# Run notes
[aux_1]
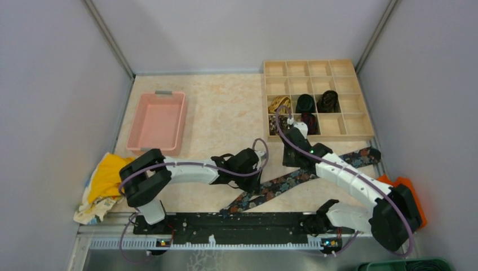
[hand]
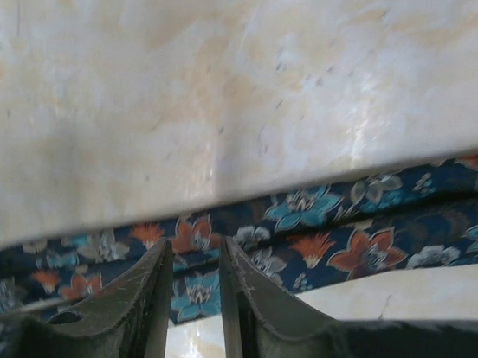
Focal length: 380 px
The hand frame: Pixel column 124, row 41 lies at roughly 7.6 inches from the camera.
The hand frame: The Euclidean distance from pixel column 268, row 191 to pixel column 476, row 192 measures 4.1 inches.
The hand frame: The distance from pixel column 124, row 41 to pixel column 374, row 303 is 7.9 inches.
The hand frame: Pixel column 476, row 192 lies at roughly 7.7 inches from the camera.
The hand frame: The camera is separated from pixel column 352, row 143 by 7.8 inches.
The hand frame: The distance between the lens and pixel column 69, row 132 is 8.2 inches.
